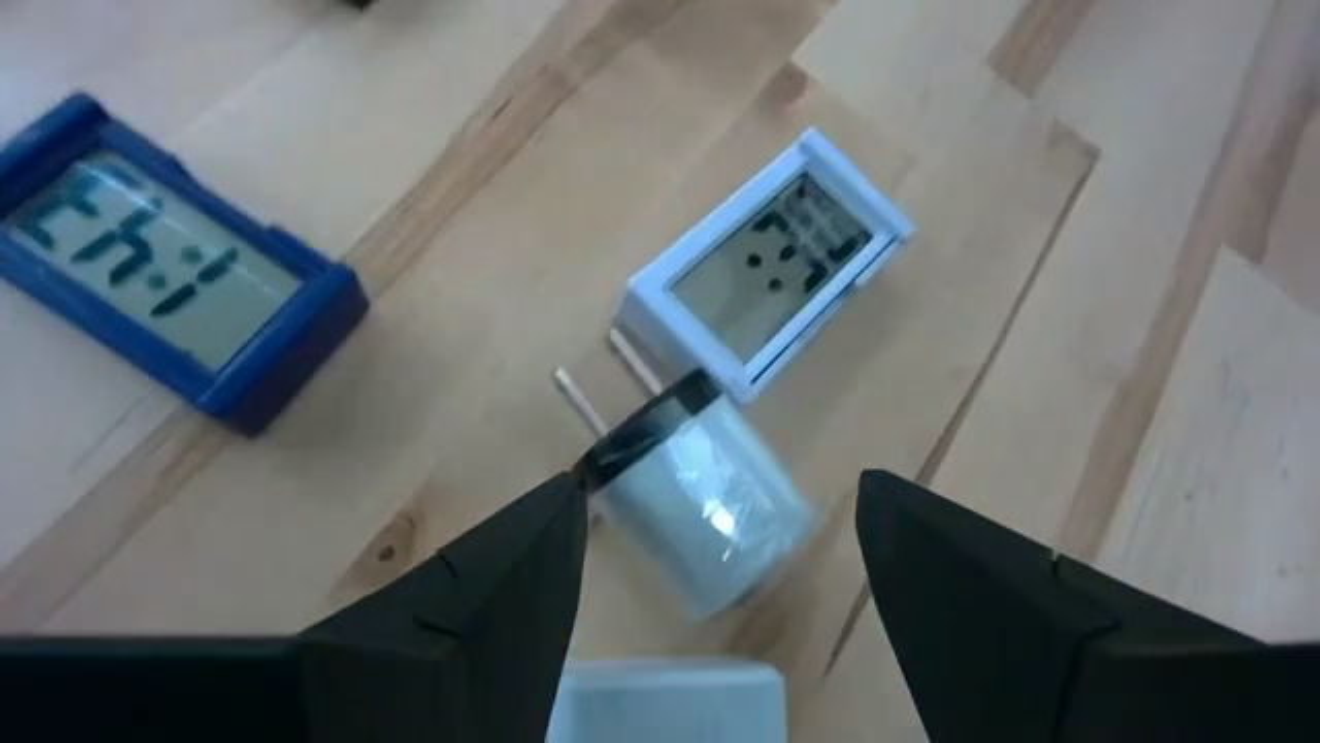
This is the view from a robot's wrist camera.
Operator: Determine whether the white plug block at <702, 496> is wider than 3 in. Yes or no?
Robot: no
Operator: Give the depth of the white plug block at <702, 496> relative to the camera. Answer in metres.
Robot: 0.11 m
